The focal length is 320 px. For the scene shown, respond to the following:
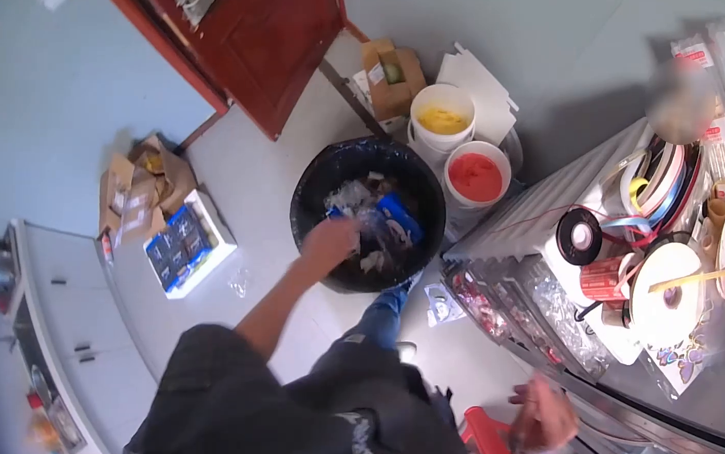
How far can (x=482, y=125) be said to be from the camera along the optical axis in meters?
1.004

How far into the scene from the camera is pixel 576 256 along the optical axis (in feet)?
1.361

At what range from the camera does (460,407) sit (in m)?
1.401

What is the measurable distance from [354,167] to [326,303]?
29.62 inches

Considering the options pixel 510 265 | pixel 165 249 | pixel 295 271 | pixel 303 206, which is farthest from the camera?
pixel 165 249

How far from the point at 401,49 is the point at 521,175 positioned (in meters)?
0.793

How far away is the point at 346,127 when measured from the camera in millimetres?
1663

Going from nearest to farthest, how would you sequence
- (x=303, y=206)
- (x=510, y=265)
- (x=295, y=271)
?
(x=295, y=271) → (x=510, y=265) → (x=303, y=206)

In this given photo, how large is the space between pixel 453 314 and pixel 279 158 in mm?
1157

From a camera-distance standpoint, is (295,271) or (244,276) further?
(244,276)

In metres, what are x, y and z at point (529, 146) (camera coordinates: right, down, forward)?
(0.586, -0.278, 0.979)

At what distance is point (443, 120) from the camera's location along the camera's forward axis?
1.137 meters

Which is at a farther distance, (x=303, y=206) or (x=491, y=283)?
(x=303, y=206)

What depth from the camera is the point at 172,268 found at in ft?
4.600

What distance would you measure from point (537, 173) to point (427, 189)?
1.438ft

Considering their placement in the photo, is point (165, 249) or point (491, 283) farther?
point (165, 249)

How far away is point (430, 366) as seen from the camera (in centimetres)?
144.5

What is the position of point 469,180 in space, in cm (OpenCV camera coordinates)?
(38.5, -16.4, 108.8)

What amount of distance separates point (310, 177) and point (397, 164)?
0.302 meters

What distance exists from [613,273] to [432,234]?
2.273 feet

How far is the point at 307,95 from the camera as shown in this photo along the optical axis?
1632mm

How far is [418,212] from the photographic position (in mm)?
1094

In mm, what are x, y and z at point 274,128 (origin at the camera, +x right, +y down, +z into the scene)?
(-467, -499, 1542)
